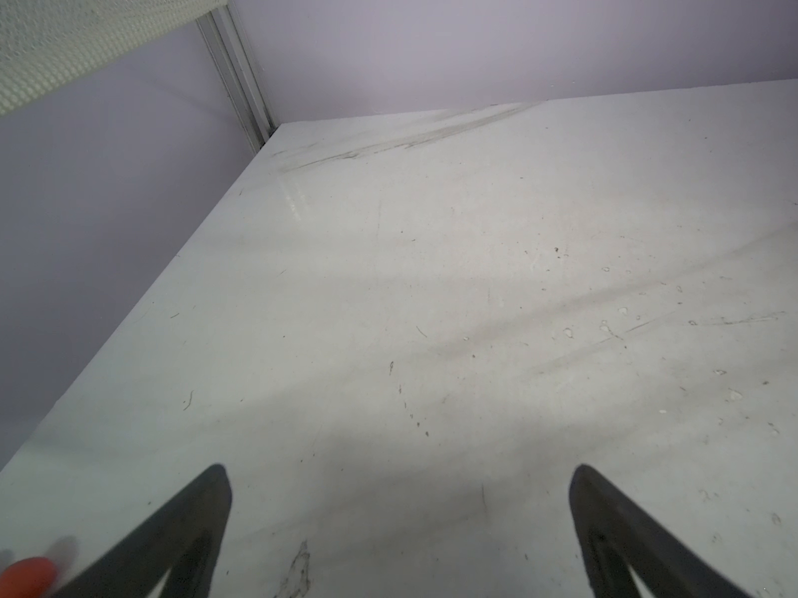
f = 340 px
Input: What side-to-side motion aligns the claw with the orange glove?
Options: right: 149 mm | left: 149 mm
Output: left: 149 mm
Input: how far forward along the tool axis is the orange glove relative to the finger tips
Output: 13 mm
